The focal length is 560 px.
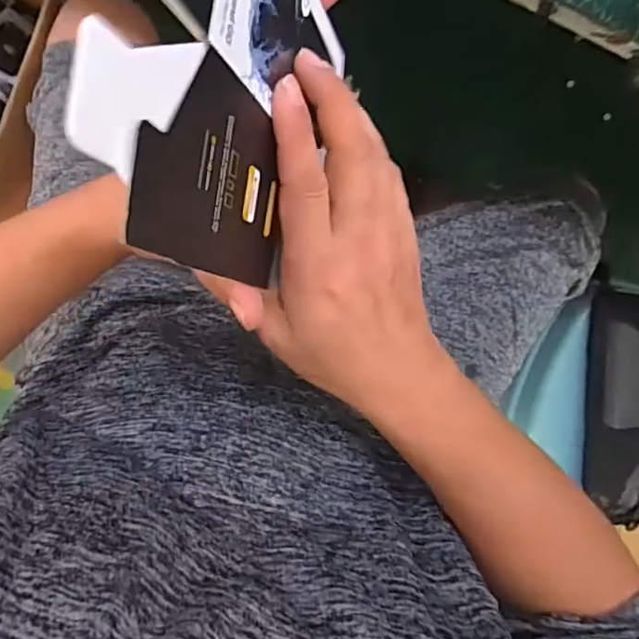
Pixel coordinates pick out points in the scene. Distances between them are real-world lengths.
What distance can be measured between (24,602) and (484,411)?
0.805ft

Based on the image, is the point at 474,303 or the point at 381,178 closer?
the point at 381,178

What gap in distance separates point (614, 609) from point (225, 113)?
345 mm

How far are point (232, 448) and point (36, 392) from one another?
8.43 inches

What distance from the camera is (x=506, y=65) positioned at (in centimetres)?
126.1

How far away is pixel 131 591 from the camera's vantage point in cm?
22.3

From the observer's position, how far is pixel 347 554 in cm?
31.8

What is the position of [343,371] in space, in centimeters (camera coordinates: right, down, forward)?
(1.0, 2.6, 29.0)

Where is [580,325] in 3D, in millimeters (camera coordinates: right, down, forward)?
(315, 6, 746)

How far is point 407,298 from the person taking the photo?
0.300m

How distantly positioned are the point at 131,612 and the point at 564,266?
546 millimetres

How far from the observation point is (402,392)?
0.296 meters

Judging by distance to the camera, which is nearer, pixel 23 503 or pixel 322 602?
pixel 23 503

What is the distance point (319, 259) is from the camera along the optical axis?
25.8cm

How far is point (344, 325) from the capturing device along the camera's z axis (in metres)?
0.281

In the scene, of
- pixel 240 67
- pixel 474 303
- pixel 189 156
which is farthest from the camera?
pixel 474 303

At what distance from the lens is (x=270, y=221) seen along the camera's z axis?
0.834 feet

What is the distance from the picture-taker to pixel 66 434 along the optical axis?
320 millimetres

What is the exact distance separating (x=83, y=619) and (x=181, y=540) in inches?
2.46

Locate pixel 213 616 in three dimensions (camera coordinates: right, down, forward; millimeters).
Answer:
(-46, 124, 236)

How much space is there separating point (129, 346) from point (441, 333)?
0.317m

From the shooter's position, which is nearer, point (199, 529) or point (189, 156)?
point (189, 156)

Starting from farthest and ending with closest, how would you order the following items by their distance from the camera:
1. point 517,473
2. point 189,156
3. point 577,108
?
point 577,108
point 517,473
point 189,156
